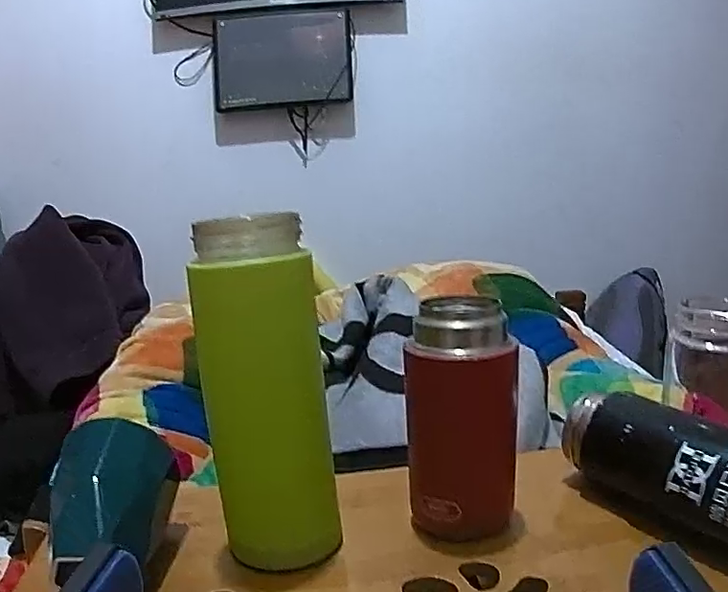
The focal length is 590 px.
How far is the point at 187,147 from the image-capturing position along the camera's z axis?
168.3 cm

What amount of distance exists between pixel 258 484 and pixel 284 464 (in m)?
0.02

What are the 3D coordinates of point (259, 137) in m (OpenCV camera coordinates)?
(-0.312, -0.479, 1.705)

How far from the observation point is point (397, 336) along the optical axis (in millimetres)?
648

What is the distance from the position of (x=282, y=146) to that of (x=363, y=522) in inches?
60.34

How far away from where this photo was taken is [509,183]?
5.997 feet

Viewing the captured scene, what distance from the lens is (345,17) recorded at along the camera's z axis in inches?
62.38

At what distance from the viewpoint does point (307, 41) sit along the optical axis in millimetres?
1587

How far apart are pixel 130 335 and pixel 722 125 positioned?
2.08m

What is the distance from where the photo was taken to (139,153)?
1.67 metres

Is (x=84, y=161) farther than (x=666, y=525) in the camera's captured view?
Yes

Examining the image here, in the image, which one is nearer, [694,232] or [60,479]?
[60,479]

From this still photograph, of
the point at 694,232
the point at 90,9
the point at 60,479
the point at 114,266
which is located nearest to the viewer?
the point at 60,479

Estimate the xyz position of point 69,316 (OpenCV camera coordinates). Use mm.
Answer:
(-480, 20, 878)

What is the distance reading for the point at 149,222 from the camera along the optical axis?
1721 mm

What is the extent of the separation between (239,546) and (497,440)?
14.6cm

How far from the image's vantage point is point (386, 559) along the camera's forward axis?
0.29 meters
